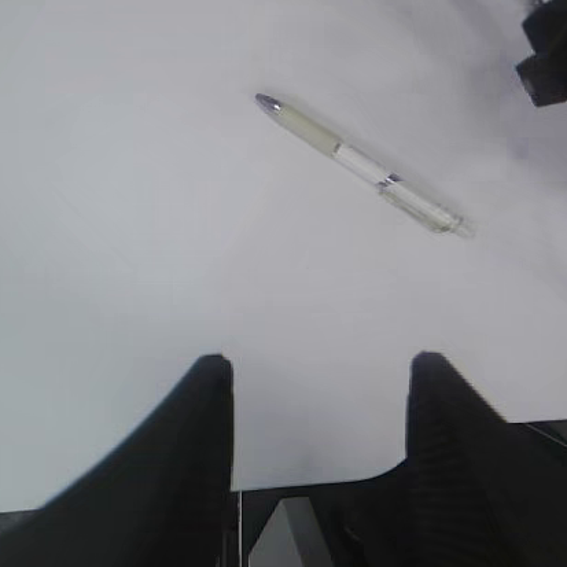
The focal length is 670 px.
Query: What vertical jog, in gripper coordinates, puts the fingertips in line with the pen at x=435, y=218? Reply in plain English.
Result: You'd move 62 millimetres down.
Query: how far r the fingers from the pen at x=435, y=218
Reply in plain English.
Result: It measures 276 millimetres.
